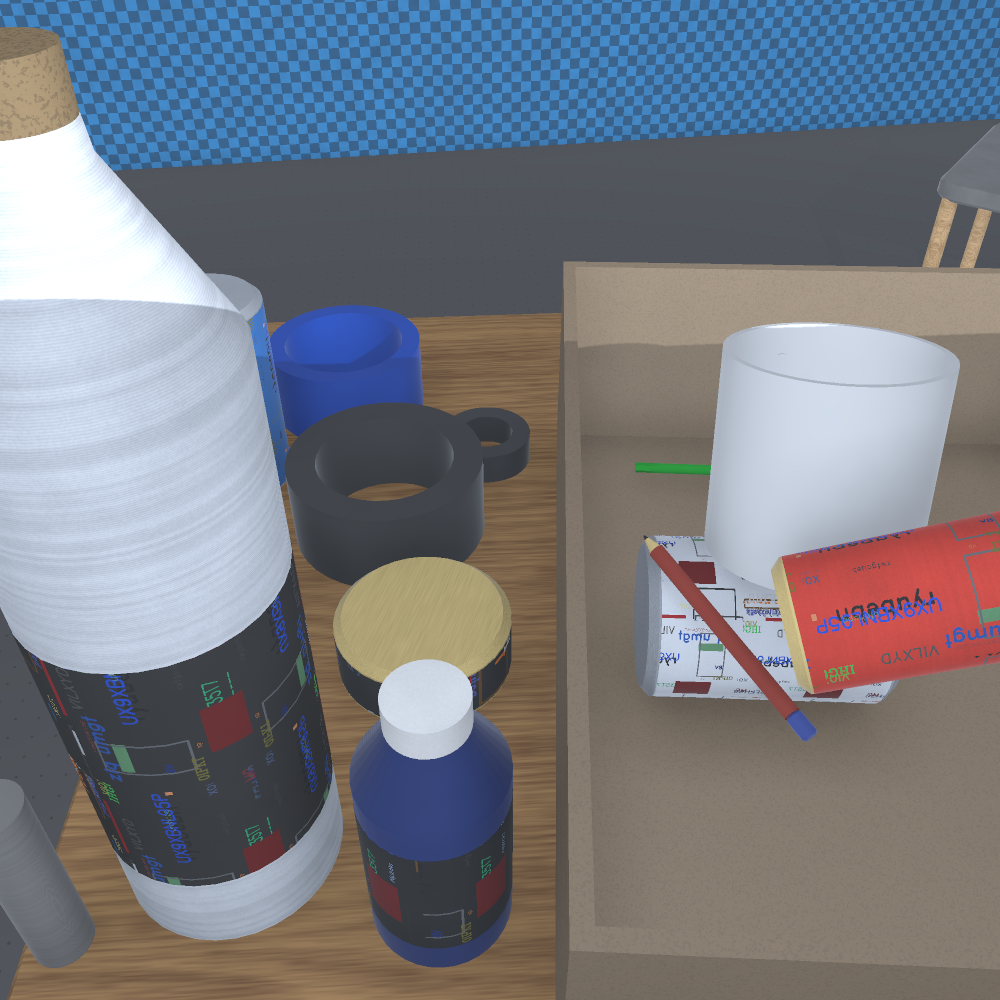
range to the mug at [823, 440] ... 0.367 m
Distance (the bottle at [434, 817], the point at [880, 831]) ... 0.207 m
the bottle at [434, 817] distance to camera ... 0.310 m
measured depth of the point at [141, 564] ... 0.254 m
distance between the point at [920, 533] and the mug at [823, 440] ... 0.048 m
the point at [69, 494] range from camera ... 0.235 m
